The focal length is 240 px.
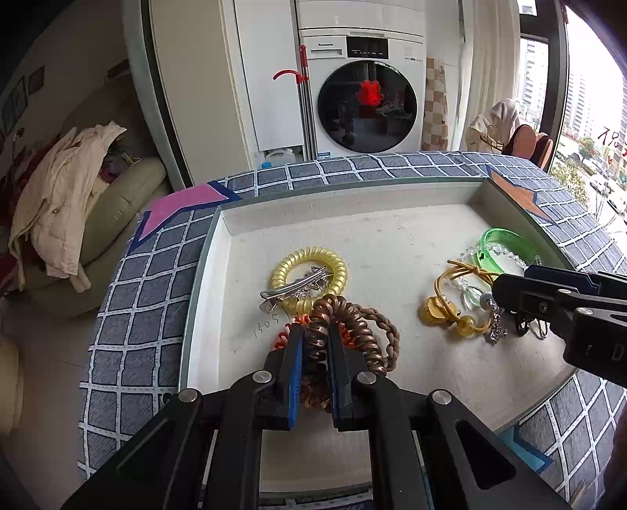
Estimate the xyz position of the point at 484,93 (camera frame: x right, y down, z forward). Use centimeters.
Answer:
(79.7, -82.7, 70.7)

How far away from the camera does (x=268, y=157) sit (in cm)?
113.0

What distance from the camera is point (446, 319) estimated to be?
13.7 cm

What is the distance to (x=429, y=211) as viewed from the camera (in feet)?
0.728

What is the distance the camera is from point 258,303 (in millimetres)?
167

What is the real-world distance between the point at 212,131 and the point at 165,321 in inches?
31.88

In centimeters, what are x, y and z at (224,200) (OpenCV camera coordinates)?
(-11.3, -8.4, 27.6)

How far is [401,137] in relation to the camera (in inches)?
41.54

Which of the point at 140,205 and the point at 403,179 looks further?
the point at 140,205

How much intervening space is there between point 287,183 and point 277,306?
17.9cm

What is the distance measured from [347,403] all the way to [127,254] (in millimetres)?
293

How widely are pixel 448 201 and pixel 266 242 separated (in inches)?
7.62

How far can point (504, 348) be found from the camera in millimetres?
120

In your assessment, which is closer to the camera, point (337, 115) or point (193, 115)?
point (193, 115)

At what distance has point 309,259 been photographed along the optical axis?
0.603ft

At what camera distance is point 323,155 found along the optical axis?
1.108 m

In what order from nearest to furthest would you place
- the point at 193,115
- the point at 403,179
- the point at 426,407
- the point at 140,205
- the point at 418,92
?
1. the point at 426,407
2. the point at 403,179
3. the point at 140,205
4. the point at 193,115
5. the point at 418,92
